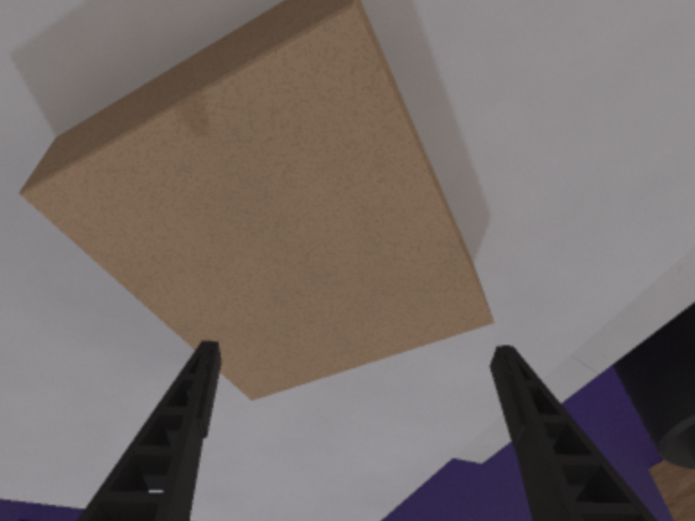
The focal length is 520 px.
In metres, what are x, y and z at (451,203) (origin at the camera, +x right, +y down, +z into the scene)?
(0.044, -0.024, 0.225)

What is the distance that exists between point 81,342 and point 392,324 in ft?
0.56

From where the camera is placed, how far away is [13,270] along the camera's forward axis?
23.2cm

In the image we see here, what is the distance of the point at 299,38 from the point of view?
138 millimetres

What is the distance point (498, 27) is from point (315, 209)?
0.276 ft

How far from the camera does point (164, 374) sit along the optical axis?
0.960ft

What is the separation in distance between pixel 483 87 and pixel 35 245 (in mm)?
198

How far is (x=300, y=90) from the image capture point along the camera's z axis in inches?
5.79

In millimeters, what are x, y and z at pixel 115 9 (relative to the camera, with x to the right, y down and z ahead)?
(-73, -79, 163)

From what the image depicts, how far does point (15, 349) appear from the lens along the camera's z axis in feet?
0.89

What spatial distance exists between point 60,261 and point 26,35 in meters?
0.10

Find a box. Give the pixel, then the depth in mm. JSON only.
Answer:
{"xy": [272, 200], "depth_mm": 171}

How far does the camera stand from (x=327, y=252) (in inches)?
7.41

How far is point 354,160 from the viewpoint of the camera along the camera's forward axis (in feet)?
0.54

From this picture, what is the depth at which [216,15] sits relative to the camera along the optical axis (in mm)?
167

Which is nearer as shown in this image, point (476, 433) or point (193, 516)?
point (476, 433)
